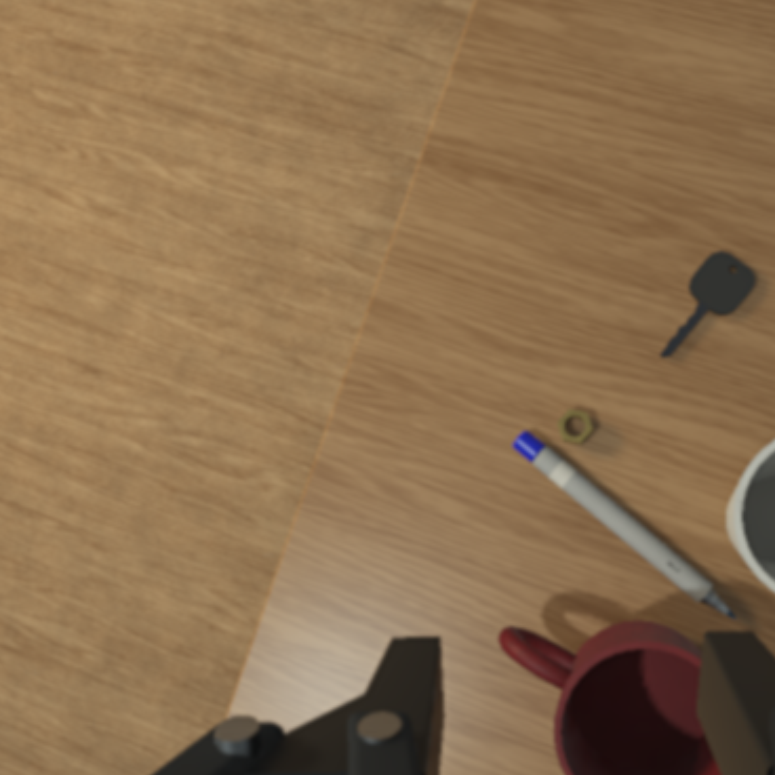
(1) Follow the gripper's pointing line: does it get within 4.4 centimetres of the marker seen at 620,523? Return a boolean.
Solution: false
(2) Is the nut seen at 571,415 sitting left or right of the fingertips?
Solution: right
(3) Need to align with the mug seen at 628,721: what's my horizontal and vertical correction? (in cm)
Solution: right: 5.8 centimetres / down: 18.7 centimetres
